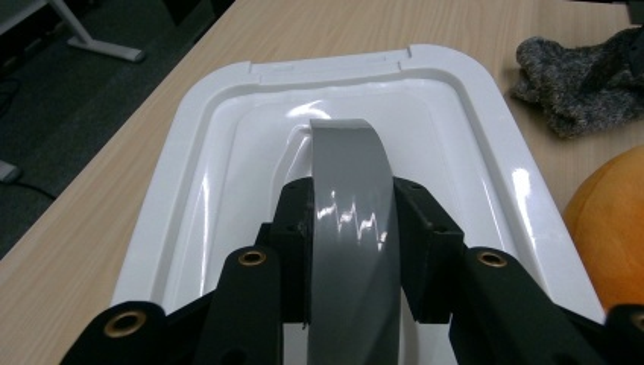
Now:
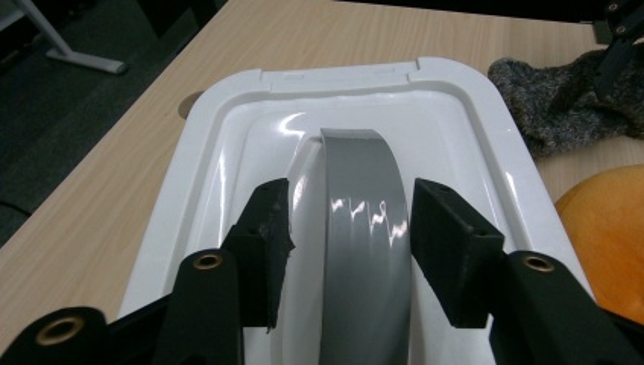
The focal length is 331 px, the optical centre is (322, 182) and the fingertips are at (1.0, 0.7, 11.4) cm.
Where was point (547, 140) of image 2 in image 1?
[578, 119]
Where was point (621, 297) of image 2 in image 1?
out of view
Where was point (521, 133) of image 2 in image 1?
[546, 113]
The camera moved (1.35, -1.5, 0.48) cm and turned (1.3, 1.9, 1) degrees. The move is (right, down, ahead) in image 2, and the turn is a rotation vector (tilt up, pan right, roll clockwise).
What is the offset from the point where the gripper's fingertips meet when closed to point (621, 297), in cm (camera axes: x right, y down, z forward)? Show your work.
In image 1: out of view, so can't triangulate
Depth ≈ 15.7 cm
Right of the camera ≈ 14.4 cm
Down from the camera ≈ 5.5 cm
Offset = (right, down, depth) - fingertips = (14.4, 5.5, 15.7) - (1.0, 0.7, 11.4) = (13.4, 4.8, 4.3) cm
Would the fingertips close on that exact spot? no
